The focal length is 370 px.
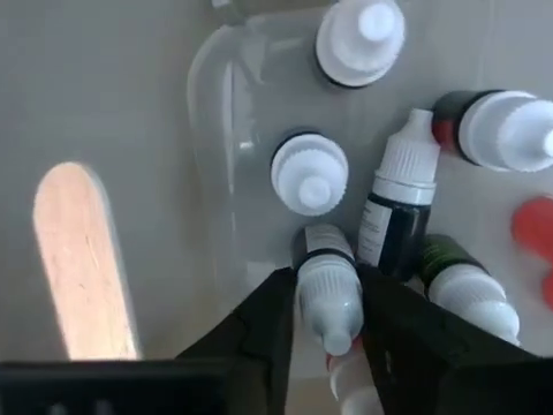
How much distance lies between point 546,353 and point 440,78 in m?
0.102

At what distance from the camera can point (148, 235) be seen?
0.414ft

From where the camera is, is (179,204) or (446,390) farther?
(179,204)

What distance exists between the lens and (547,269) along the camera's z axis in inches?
4.71

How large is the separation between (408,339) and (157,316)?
95 millimetres

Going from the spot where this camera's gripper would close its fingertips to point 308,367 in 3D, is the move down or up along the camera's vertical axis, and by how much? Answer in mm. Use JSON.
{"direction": "down", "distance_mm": 37}

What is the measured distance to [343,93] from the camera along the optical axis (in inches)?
4.35

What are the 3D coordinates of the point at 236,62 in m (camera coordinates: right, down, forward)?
(-0.012, -0.043, 0.110)

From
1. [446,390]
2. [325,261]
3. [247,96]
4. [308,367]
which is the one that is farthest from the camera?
[308,367]

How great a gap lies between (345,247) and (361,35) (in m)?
0.055

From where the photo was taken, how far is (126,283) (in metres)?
0.132

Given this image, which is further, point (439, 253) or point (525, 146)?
point (439, 253)

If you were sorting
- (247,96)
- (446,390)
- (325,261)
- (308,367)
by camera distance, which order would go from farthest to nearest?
(308,367) → (247,96) → (325,261) → (446,390)

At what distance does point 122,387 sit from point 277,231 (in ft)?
0.292

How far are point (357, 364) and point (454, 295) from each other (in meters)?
0.029

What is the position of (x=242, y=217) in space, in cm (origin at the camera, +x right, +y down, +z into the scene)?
(-1.1, 0.3, 12.2)

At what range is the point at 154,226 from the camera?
0.125m

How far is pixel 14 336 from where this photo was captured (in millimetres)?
140

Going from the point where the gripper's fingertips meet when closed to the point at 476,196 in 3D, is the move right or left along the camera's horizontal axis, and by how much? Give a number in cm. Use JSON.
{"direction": "right", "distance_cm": 4.9}

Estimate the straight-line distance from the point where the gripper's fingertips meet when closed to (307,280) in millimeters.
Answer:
21

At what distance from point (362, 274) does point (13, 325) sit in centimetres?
13.0

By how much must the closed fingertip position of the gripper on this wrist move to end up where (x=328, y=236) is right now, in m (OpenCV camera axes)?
(0.002, -0.012, 0.000)

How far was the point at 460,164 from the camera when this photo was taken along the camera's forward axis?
11.3 centimetres

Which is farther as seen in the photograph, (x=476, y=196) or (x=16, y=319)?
(x=16, y=319)

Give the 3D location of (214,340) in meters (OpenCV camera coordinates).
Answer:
(-0.011, 0.023, 0.064)

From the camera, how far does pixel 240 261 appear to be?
12.6 centimetres

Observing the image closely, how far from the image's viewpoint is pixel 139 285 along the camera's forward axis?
0.131 m
